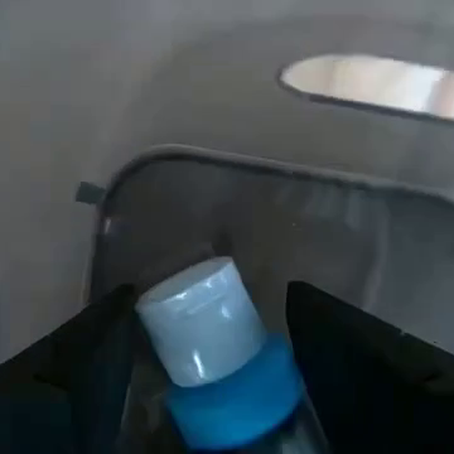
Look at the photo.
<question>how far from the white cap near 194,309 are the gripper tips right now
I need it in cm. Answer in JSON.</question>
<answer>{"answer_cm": 1.7}</answer>
